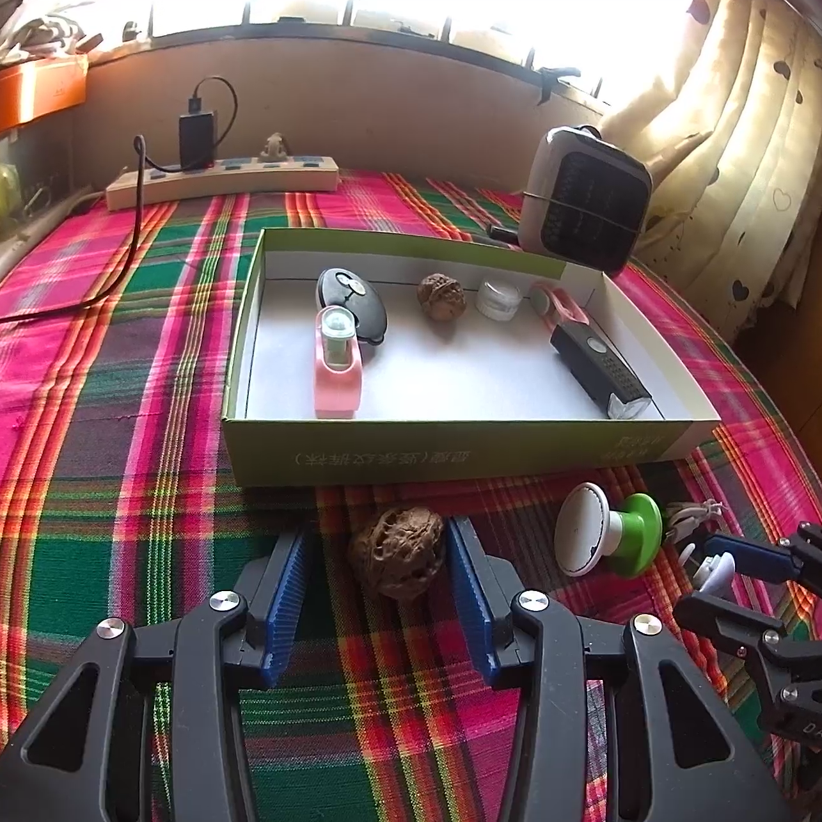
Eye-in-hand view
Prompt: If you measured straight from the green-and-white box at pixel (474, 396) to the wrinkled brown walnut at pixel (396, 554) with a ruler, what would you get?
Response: Roughly 100 mm.

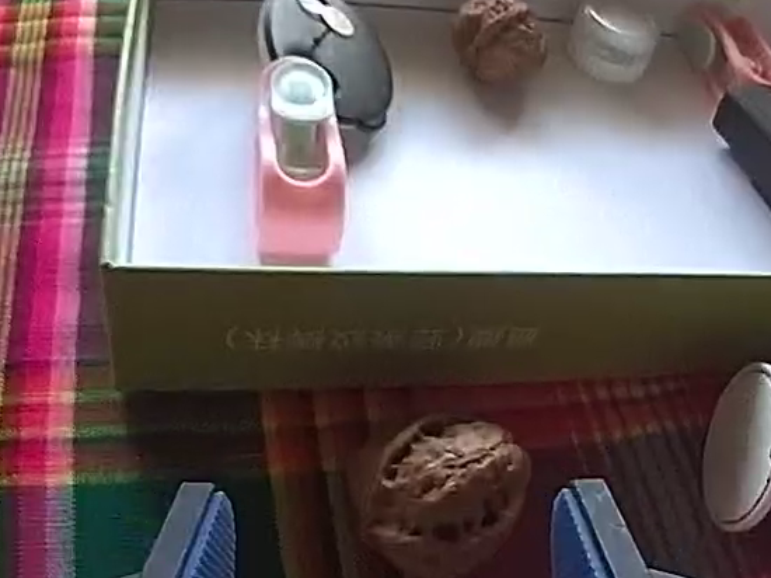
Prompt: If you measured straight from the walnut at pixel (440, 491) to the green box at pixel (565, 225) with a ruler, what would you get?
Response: Roughly 100 mm.

